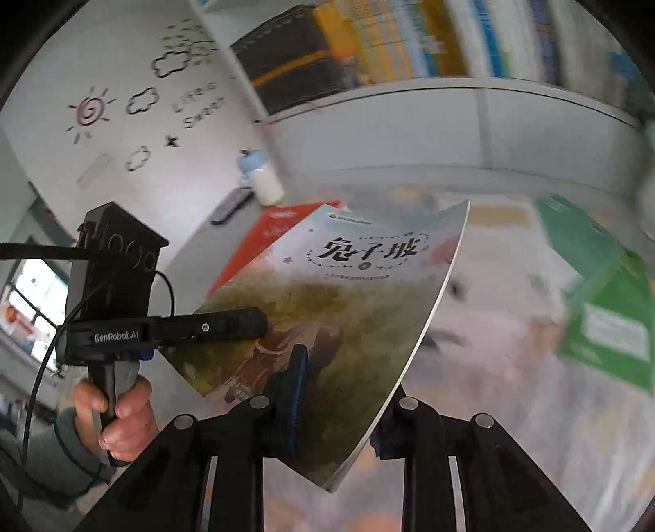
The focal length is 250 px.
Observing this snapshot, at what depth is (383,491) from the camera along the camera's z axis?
168mm

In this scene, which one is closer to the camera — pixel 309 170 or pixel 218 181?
pixel 309 170

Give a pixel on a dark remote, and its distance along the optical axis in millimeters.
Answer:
(231, 204), 670 millimeters

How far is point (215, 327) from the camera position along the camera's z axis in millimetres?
145

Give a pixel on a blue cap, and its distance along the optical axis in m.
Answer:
[253, 161], 0.467 m

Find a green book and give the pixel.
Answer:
(605, 286)

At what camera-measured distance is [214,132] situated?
136.6cm

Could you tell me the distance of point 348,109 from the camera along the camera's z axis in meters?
0.399

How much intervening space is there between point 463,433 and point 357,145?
1.736 feet

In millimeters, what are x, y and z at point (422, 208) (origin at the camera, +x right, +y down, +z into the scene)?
(150, -130, 377)

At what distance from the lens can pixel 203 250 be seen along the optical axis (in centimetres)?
57.2

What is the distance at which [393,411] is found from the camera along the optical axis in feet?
0.261

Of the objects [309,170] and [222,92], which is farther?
[222,92]

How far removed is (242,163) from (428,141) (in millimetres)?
380

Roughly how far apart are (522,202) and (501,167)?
9.4cm

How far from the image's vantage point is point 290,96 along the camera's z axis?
422 mm

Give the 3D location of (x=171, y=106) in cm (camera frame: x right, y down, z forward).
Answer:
(-100.3, -115.4, 103.8)

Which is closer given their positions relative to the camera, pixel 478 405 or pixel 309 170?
pixel 478 405

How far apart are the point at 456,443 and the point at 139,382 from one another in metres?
0.210

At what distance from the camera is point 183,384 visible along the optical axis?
1.070 feet
